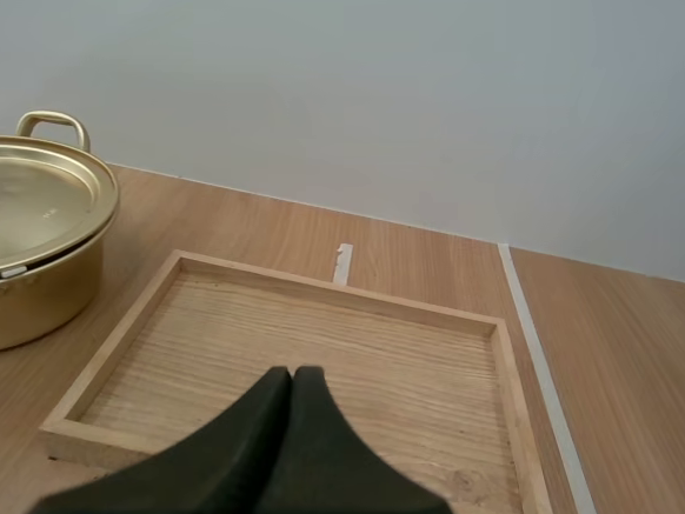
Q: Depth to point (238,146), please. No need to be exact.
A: approx. 46cm
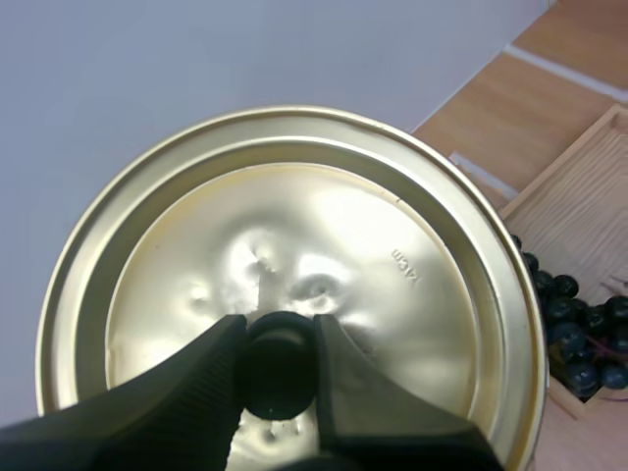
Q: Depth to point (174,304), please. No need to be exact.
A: approx. 14cm
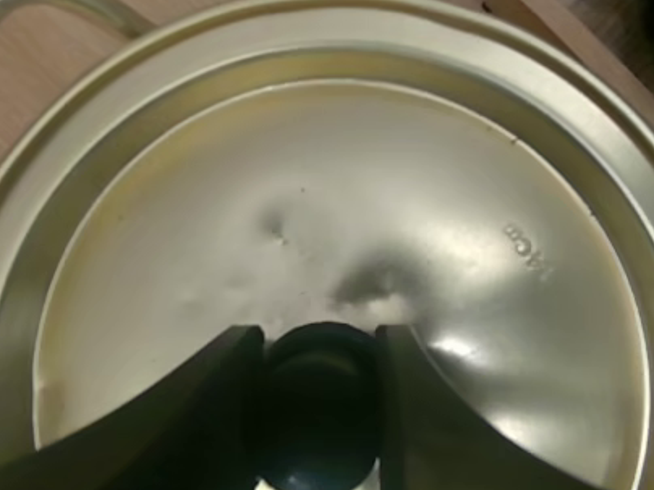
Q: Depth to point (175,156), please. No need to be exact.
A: approx. 14cm
